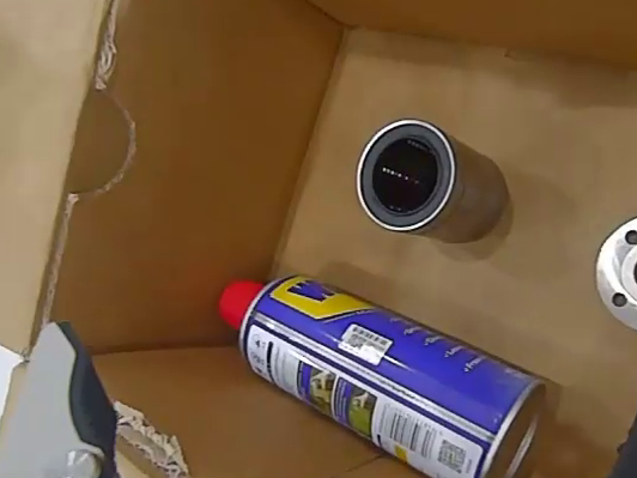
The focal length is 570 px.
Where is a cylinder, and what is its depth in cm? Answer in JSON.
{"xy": [423, 181], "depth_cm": 27.8}
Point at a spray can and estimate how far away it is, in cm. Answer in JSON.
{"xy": [423, 397], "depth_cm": 26.3}
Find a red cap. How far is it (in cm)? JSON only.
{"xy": [236, 300], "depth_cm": 34.8}
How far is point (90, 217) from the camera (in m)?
0.275
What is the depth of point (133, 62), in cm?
26.2
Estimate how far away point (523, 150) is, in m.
0.303
